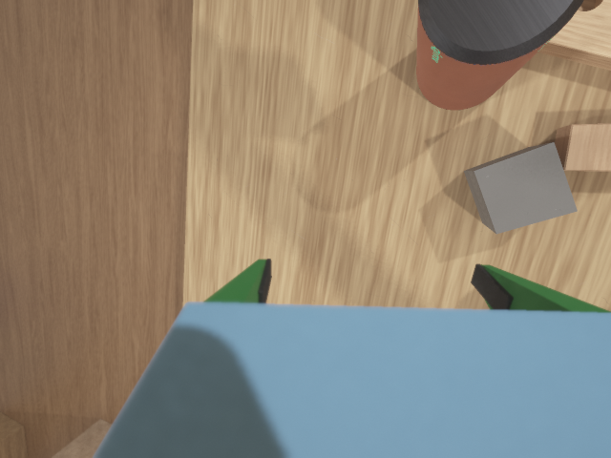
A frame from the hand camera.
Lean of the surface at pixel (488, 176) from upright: 90 degrees
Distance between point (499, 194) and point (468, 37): 112 mm
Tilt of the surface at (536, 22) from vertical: 90 degrees
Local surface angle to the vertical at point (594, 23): 90 degrees
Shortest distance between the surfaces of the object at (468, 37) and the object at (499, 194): 45 mm
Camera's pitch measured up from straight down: 22 degrees
